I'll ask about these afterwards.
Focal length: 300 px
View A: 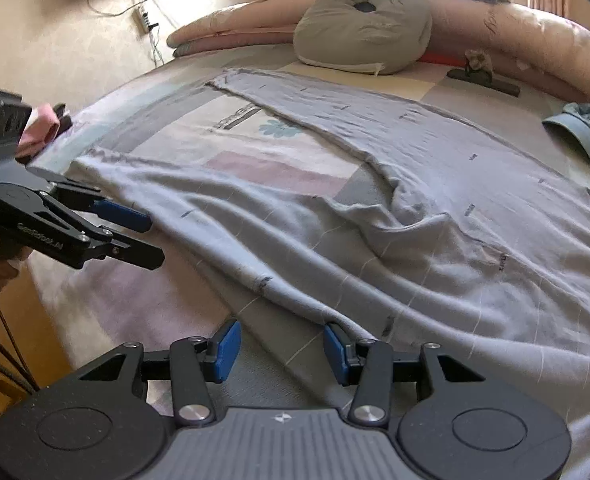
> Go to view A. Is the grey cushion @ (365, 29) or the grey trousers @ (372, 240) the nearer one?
The grey trousers.
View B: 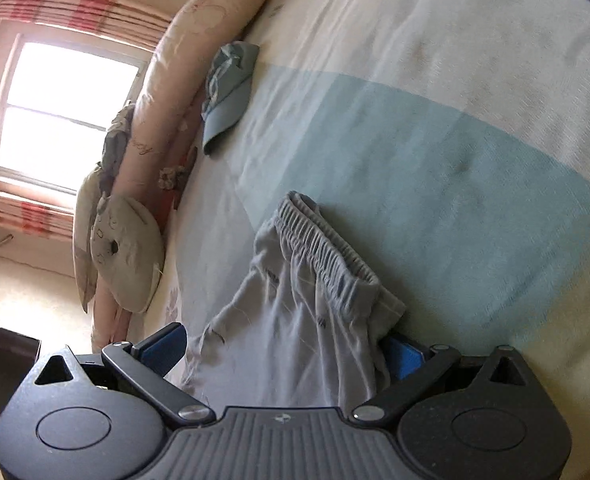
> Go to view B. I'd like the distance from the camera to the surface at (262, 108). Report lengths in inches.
15 inches.
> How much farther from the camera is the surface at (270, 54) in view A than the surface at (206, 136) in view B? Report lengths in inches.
9 inches.
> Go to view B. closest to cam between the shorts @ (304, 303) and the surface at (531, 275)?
The surface at (531, 275).
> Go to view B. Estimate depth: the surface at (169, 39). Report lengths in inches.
26 inches.
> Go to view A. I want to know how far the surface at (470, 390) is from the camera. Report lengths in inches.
2 inches.
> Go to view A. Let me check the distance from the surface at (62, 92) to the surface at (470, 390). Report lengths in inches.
78 inches.
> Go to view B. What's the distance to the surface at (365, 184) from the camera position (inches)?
7 inches.
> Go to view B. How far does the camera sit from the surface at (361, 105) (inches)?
8 inches.
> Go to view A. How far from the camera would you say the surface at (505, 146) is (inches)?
11 inches.
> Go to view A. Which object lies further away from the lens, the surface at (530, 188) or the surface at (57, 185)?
The surface at (530, 188).
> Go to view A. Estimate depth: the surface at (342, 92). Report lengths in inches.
17 inches.
